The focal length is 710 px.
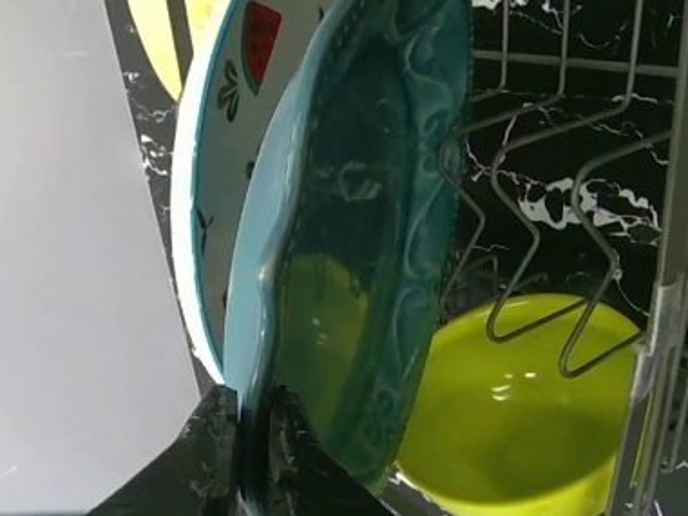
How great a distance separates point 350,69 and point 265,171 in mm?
35

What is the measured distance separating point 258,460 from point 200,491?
1.4 centimetres

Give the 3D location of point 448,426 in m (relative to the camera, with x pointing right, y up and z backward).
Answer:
(0.046, -0.075, -0.317)

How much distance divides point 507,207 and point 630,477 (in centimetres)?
17.9

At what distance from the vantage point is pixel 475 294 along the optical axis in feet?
1.366

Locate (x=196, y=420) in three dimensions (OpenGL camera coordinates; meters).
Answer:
(-0.024, -0.027, -0.112)

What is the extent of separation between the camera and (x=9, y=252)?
2.252ft

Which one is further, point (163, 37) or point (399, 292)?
point (163, 37)

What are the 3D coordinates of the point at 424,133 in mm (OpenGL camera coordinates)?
(20, 31, -185)

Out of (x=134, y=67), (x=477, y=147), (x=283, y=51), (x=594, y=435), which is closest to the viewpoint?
(x=283, y=51)

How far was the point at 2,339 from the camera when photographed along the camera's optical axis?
2.289 ft

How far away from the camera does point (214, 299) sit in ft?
0.784

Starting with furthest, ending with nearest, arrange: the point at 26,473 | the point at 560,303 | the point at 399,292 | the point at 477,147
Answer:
the point at 26,473
the point at 477,147
the point at 560,303
the point at 399,292

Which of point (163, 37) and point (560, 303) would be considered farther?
point (163, 37)

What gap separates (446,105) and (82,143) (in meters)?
0.613

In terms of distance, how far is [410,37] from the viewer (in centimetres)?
17.1

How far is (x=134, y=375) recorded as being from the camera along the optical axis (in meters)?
0.808

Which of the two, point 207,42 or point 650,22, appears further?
point 650,22

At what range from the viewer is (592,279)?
35.1 cm

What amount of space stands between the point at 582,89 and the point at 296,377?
0.725 feet

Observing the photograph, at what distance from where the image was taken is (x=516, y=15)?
337mm

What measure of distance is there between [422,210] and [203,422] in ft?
0.325

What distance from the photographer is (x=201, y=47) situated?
22.6 cm
